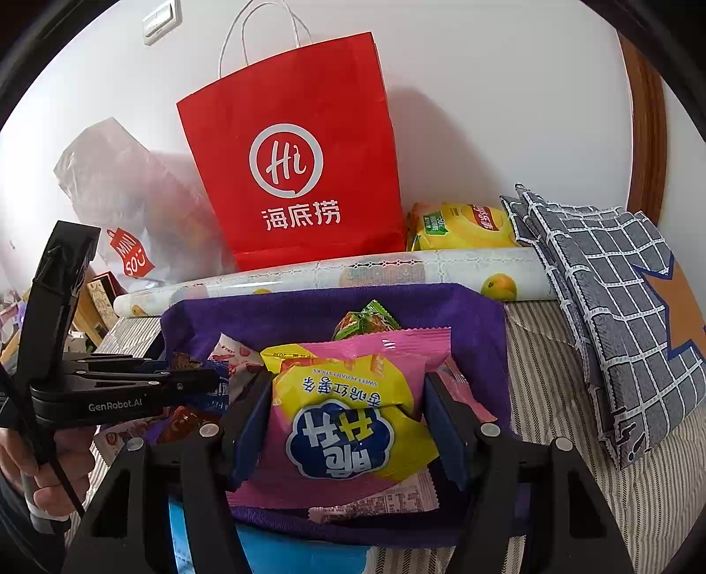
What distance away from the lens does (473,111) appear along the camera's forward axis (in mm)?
270

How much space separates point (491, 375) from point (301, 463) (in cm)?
13.8

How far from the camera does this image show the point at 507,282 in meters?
0.235

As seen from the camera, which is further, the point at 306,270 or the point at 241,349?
the point at 306,270

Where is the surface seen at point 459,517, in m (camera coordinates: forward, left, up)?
(0.110, -0.063, -0.119)

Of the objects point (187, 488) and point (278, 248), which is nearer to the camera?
point (187, 488)

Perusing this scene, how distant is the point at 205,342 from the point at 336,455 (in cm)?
25.1

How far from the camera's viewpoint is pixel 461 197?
0.356 m

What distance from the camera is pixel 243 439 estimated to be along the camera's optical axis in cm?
7.2

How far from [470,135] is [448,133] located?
3.2cm

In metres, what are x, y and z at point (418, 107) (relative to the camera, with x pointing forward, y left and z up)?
(0.284, -0.094, 0.267)

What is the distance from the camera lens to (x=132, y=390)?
10.2cm

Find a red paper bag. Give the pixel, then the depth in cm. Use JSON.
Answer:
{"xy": [300, 177], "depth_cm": 25.6}

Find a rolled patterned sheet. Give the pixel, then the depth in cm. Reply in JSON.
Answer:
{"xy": [397, 270], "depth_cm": 25.8}

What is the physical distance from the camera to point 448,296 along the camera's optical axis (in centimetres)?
23.4

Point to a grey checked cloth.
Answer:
[618,287]

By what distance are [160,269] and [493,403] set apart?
0.419m

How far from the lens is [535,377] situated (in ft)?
0.611

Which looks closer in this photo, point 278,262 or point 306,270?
point 306,270

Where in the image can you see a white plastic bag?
(124, 199)

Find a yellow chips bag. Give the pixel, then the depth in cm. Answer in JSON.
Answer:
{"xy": [463, 225], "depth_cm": 29.9}

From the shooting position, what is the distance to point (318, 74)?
0.583 ft
